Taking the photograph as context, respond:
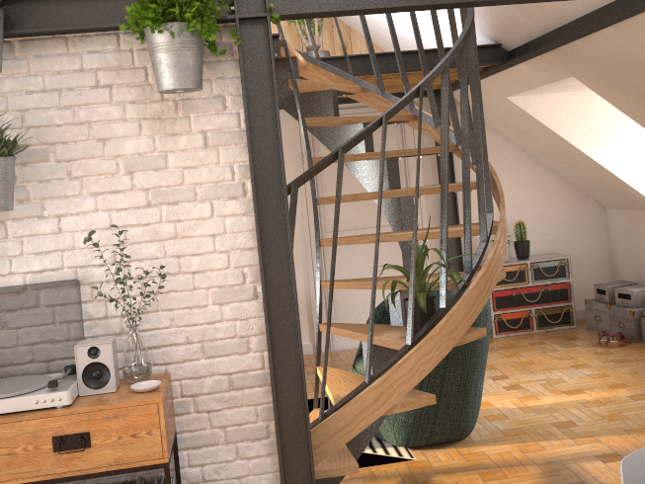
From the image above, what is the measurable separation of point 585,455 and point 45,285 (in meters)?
3.06

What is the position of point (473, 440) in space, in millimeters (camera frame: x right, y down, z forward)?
(920, 1199, 5378)

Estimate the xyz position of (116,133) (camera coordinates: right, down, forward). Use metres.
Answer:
(-0.83, -0.44, 3.54)

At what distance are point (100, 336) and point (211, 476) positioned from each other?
731mm

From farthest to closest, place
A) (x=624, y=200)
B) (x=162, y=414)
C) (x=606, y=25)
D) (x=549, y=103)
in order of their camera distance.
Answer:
1. (x=624, y=200)
2. (x=549, y=103)
3. (x=606, y=25)
4. (x=162, y=414)

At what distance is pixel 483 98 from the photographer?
7.70 meters

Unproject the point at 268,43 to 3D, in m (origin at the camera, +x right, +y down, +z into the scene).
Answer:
(-0.22, -0.81, 3.54)

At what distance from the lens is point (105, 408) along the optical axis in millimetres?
3156

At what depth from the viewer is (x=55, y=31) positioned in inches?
134

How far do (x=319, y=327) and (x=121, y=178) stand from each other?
65.7 inches

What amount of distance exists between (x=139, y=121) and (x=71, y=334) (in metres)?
0.89

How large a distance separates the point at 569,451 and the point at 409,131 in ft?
13.6

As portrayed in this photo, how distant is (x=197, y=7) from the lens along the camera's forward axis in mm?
3172

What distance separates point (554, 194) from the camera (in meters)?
8.63

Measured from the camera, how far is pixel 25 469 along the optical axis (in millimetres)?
3139

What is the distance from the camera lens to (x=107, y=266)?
3.43 m

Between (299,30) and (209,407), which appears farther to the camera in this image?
(299,30)

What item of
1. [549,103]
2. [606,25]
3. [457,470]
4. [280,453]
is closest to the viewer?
[280,453]

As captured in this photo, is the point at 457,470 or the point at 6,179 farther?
the point at 457,470

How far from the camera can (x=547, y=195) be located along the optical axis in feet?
28.3

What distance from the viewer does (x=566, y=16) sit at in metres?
4.94

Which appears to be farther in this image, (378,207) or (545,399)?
(545,399)

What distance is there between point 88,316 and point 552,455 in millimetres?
2763
